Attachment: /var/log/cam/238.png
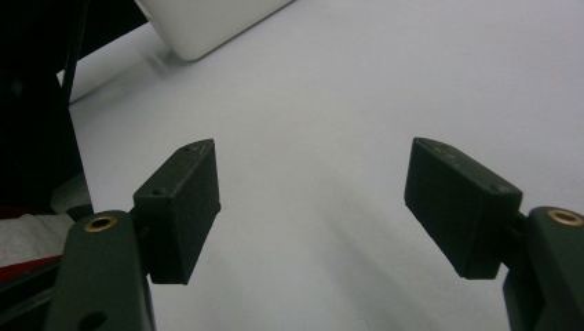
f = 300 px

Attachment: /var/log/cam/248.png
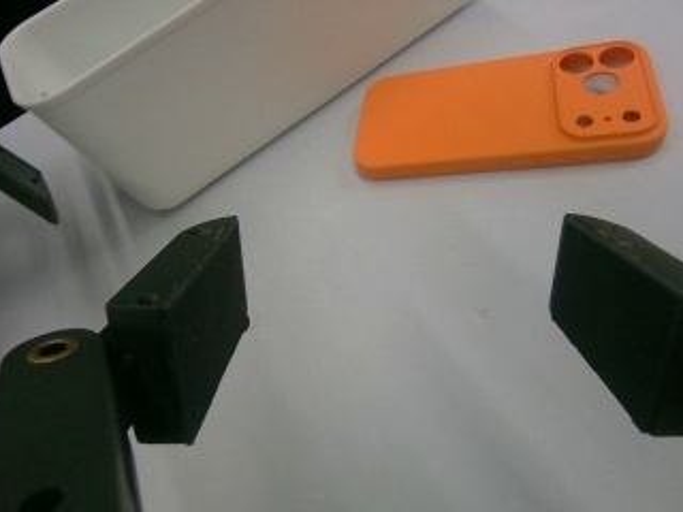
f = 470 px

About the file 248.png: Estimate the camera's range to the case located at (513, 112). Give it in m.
roughly 0.236 m
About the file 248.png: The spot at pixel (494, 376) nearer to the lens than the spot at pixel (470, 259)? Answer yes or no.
yes
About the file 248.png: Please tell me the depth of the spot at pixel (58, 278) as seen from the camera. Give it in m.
roughly 0.297 m
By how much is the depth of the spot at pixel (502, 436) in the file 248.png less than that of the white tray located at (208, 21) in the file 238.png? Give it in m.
0.169 m
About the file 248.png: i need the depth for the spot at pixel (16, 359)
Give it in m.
roughly 0.068 m
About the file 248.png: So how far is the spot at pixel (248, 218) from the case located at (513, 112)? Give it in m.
roughly 0.156 m
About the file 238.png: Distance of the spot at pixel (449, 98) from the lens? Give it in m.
roughly 0.207 m
